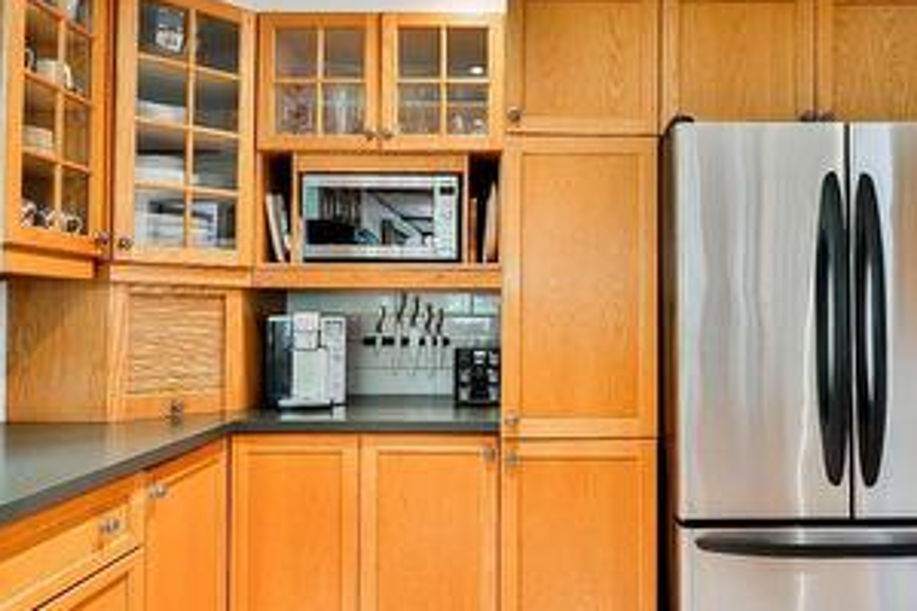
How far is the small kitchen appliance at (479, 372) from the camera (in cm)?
298.8
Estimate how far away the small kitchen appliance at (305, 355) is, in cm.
281.2
